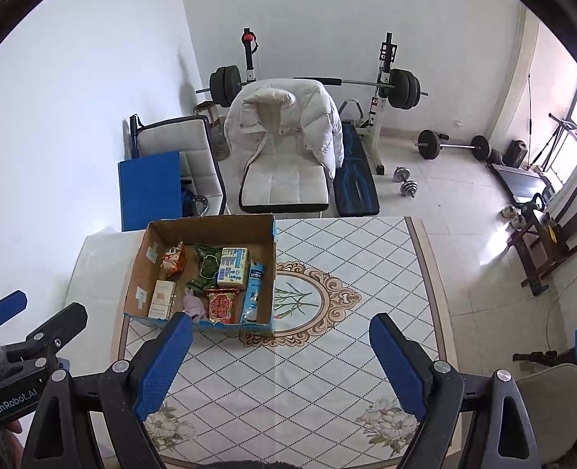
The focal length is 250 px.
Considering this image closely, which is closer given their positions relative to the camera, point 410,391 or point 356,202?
point 410,391

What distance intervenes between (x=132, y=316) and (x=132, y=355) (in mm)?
147

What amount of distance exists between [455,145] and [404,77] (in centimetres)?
119.3

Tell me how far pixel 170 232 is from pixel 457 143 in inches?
115.36

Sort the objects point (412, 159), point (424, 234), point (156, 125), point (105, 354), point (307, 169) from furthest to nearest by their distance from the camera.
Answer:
point (412, 159) > point (307, 169) > point (156, 125) > point (424, 234) > point (105, 354)

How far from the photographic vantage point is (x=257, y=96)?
3.426 feet

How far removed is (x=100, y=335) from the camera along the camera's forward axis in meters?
0.496

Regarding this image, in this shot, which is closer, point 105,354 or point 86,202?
point 105,354

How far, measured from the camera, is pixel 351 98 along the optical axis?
6.149 ft

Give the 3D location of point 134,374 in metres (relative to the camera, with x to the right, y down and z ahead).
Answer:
(-0.057, 0.051, 0.066)

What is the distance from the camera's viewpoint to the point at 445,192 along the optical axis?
1756 millimetres

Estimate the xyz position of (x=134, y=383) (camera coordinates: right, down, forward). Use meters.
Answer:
(-0.055, 0.053, 0.062)

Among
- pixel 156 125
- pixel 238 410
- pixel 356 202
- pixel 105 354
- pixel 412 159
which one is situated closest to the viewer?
pixel 238 410

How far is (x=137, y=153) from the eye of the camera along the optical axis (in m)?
0.966

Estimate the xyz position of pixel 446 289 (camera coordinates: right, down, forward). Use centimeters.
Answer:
(100.4, 33.3, 128.3)

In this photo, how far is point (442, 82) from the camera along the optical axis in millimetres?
1620

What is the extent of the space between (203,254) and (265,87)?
3.021 feet

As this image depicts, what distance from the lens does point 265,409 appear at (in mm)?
416

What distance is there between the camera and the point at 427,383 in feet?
0.207

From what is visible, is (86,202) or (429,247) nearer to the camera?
(429,247)

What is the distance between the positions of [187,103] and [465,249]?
2.336 meters

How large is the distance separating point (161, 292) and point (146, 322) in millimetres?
96

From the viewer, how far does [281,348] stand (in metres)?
0.496
